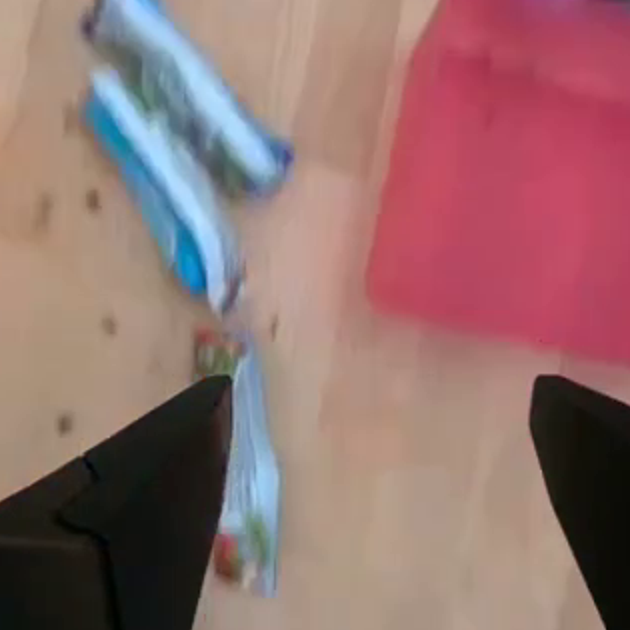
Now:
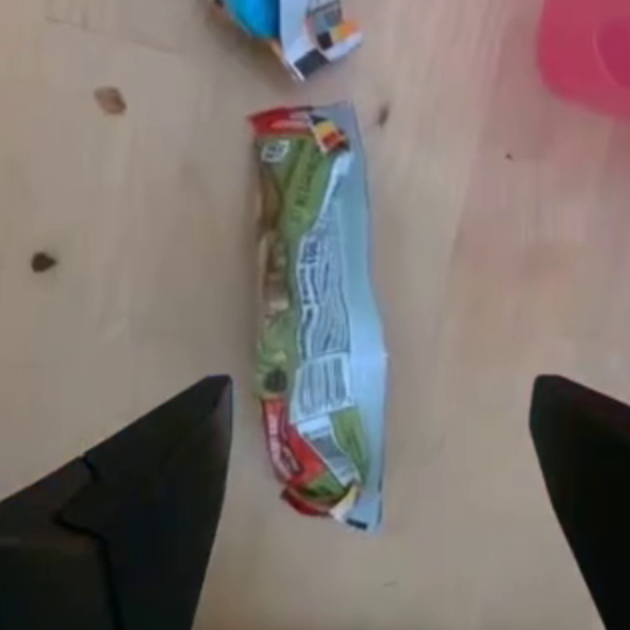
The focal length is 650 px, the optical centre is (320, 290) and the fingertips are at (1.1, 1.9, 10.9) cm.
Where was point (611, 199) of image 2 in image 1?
[423, 376]
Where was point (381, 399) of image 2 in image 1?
[275, 508]
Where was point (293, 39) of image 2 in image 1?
[215, 292]
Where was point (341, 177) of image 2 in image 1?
[244, 370]
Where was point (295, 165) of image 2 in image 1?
[217, 362]
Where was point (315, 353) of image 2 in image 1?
[234, 478]
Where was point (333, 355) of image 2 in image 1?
[245, 481]
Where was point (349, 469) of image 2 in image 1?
[254, 554]
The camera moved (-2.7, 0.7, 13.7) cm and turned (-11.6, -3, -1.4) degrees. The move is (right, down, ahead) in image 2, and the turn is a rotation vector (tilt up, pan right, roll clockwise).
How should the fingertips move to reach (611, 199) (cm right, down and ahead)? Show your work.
Same point in image 1: (423, 376)
Lens distortion: small
With the camera's turn undone = (423, 376) rotated by (11.6, 3, 1.4) degrees = (457, 247)
Parallax in x = 457 - 611 = -154 px
Pixels from centre = 457 - 320 = 137 px
Depth = (focal length * move right - pixels from centre * move ahead) / parallax = (650 * (-2.7) - 137 * 13.7) / (-154) = (-1755 - 1876.9) / (-154) = -3631.9 / (-154) = 23.6 cm
Right of the camera = (x - centre x) * depth / focal length = (611 - 320) * 23.6 / 650 = 10.6 cm
Down from the camera = (y - centre y) * depth / focal length = (199 - 290) * 23.6 / 650 = -3.3 cm
From the fingertips = (right, down, depth) - fingertips = (10.6, -3.3, 23.6) - (1.1, 1.9, 10.9) = (9.5, -5.2, 12.7) cm
Would the fingertips close on that exact spot? no
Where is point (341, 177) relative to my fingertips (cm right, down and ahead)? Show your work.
Same point in image 1: (244, 370)
Lens distortion: small
With the camera's turn undone = (244, 370) rotated by (11.6, 3, 1.4) degrees = (278, 236)
Parallax in x = 278 - 341 = -63 px
Pixels from centre = 278 - 320 = -42 px
Depth = (focal length * move right - pixels from centre * move ahead) / parallax = (650 * (-2.7) - (-42) * 13.7) / (-63) = (-1755 - (-575.4)) / (-63) = -1179.6 / (-63) = 18.7 cm
Right of the camera = (x - centre x) * depth / focal length = (341 - 320) * 18.7 / 650 = 0.6 cm
Down from the camera = (y - centre y) * depth / focal length = (177 - 290) * 18.7 / 650 = -3.3 cm
From the fingertips = (right, down, depth) - fingertips = (0.6, -3.3, 18.7) - (1.1, 1.9, 10.9) = (-0.5, -5.2, 7.8) cm
Would the fingertips close on that exact spot? no
